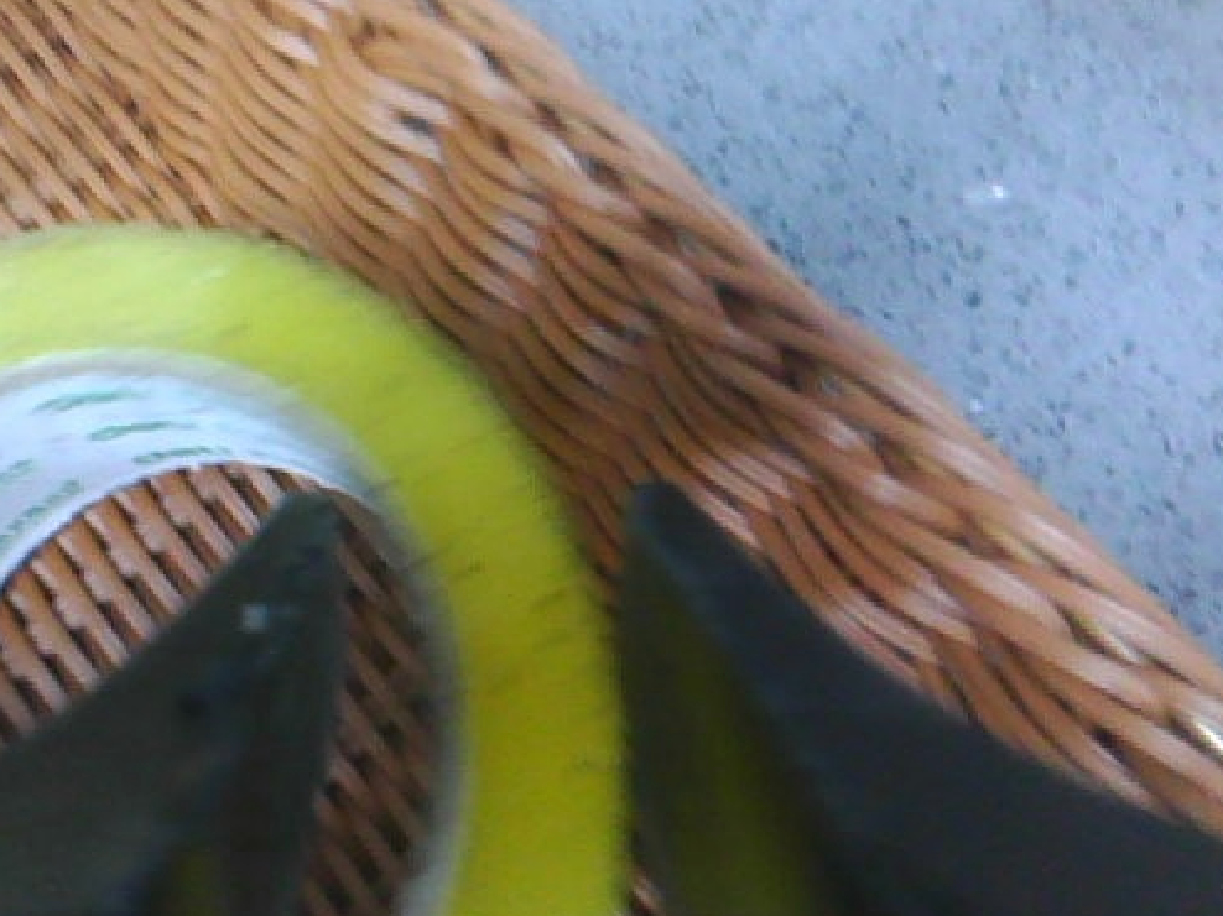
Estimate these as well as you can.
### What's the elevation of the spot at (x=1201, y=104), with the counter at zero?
It's 0 millimetres up.

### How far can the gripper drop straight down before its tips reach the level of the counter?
The drop is 77 millimetres.

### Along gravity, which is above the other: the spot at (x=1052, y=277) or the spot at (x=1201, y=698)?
It's the spot at (x=1201, y=698).

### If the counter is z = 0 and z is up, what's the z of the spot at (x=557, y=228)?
It's 62 millimetres up.

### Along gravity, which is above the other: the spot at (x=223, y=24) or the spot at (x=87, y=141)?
It's the spot at (x=223, y=24).

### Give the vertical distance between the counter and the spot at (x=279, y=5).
Its height is 58 millimetres.

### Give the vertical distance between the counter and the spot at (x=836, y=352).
It's 67 millimetres up.

